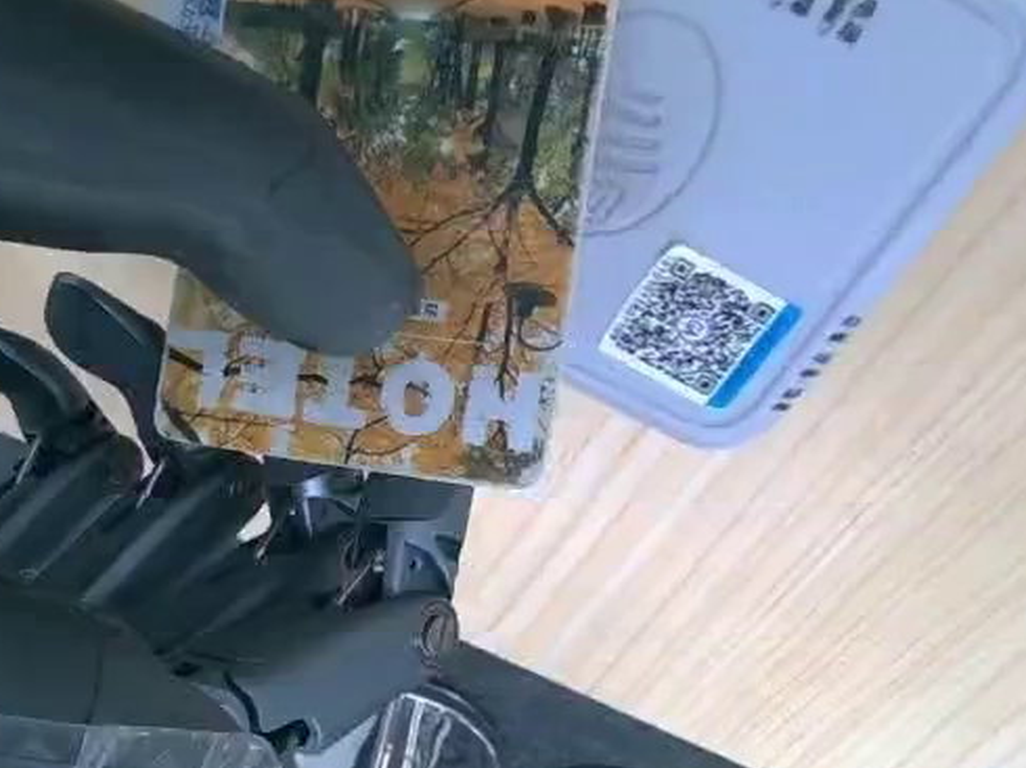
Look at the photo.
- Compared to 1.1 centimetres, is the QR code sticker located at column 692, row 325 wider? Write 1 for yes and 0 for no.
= 1
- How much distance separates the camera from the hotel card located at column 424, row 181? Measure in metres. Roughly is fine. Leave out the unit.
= 0.13
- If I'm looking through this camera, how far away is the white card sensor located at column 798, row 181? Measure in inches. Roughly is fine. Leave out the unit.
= 5
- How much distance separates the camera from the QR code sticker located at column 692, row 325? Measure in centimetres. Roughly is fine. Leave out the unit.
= 15
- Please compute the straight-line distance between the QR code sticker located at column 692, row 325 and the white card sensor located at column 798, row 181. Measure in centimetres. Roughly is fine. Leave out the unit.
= 3
